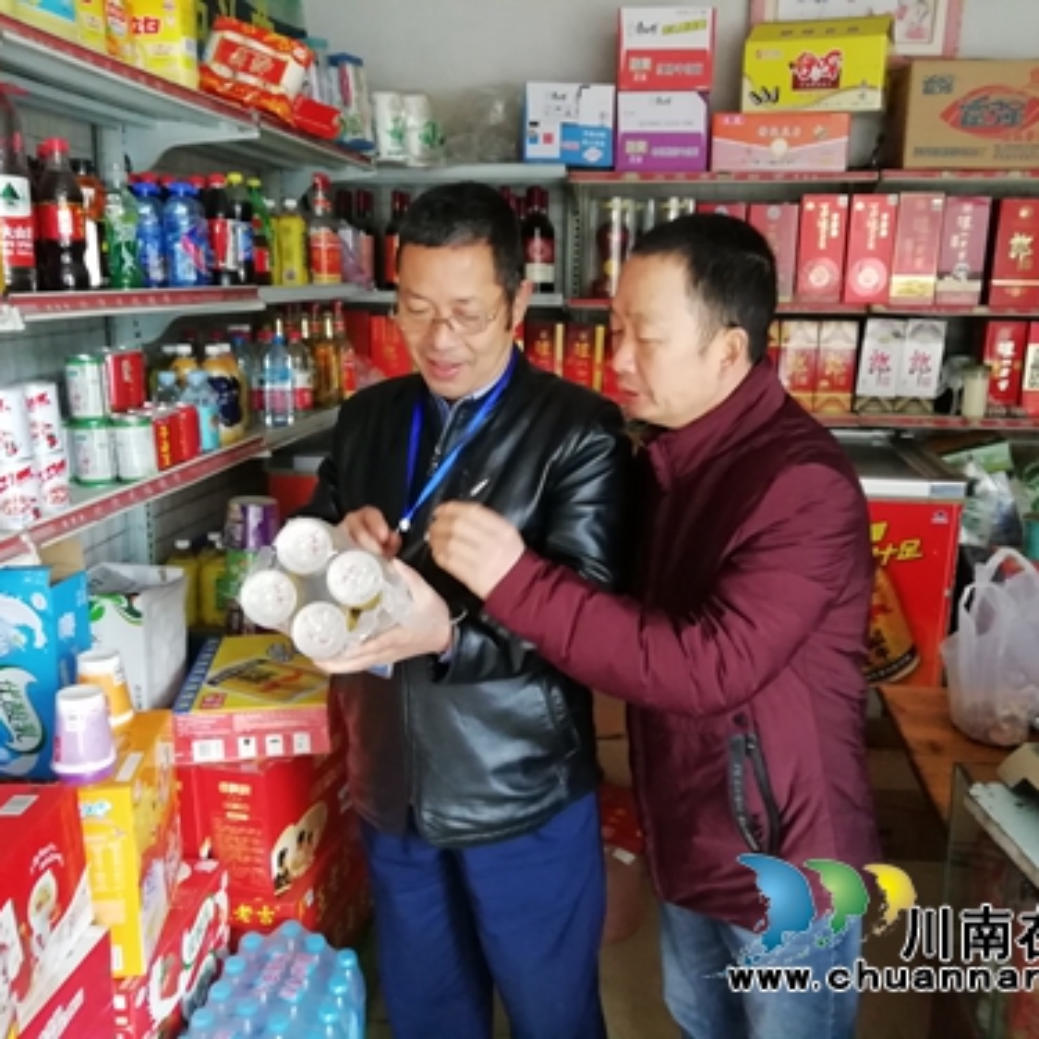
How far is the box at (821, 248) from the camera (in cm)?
309.1
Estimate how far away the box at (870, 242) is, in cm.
290.3
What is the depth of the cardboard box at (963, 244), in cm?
304.0
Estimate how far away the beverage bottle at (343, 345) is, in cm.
300.5
